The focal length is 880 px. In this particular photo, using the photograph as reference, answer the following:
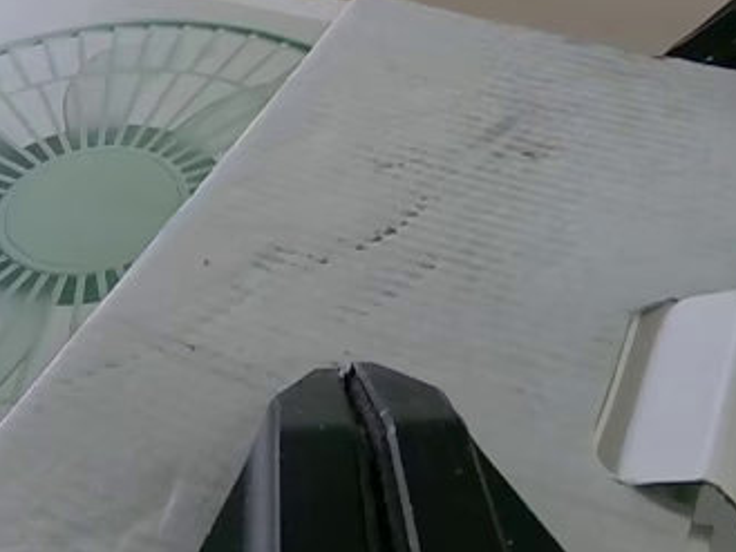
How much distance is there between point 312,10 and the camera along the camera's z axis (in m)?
0.17

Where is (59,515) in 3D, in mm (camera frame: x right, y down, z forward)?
(-33, 26, 91)

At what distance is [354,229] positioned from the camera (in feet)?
0.41

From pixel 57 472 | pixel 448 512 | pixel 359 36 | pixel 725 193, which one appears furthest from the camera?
pixel 359 36

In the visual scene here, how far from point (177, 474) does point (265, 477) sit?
17 millimetres

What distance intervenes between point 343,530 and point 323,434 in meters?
0.02

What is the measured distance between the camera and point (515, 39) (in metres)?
0.16

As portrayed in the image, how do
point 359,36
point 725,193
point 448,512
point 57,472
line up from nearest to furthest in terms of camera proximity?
point 448,512
point 57,472
point 725,193
point 359,36

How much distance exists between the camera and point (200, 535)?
0.293 ft

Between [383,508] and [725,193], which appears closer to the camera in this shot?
[383,508]

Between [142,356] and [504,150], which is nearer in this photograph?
[142,356]

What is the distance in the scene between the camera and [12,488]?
0.09m

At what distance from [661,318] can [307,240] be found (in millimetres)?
48

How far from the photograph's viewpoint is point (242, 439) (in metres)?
0.10

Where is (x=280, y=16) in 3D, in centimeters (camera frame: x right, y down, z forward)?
(-1.7, -5.0, 17.3)

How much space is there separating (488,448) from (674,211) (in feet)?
0.17

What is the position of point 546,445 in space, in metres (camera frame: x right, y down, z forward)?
(0.020, 0.020, 0.102)

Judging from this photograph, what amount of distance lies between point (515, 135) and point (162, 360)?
0.225 ft

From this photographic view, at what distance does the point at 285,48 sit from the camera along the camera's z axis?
165 mm

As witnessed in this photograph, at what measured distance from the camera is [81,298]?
0.12m

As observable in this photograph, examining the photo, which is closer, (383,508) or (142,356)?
(383,508)

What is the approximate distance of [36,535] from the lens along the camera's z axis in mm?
90

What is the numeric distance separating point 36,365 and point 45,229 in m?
0.03
